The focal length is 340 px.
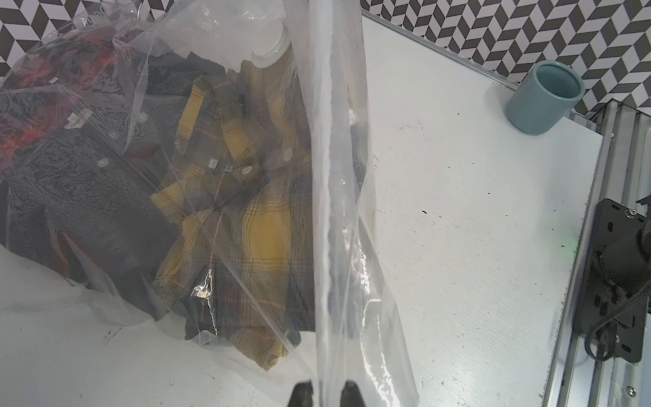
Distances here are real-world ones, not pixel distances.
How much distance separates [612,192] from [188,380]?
57.3 cm

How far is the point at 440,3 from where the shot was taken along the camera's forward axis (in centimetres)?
59.0

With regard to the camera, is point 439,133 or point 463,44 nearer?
point 439,133

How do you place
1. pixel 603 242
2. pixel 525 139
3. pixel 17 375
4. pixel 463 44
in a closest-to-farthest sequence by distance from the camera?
pixel 17 375 → pixel 603 242 → pixel 525 139 → pixel 463 44

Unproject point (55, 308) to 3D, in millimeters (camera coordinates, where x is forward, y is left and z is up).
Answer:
(325, 280, -102)

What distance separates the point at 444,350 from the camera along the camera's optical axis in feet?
1.22

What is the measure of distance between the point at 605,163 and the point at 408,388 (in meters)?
0.42

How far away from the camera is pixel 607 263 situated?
0.42 meters

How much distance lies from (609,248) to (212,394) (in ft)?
1.53

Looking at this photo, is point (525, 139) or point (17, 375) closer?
point (17, 375)

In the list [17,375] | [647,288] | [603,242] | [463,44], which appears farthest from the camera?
[463,44]

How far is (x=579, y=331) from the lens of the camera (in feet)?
1.31

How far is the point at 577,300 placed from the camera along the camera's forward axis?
418 mm

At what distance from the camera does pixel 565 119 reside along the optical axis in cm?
55.1

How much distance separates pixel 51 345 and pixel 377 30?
61.8 centimetres

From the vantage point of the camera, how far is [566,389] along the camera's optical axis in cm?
37.6

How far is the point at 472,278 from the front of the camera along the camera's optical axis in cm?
41.2

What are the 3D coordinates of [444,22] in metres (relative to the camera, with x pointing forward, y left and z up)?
(0.606, -0.208, 0.302)

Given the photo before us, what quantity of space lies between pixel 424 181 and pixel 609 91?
36.4cm

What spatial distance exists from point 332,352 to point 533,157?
0.52 m

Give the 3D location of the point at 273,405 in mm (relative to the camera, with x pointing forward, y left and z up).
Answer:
(324, 51, -179)

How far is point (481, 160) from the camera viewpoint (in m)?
0.49

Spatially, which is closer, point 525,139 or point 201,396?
point 201,396
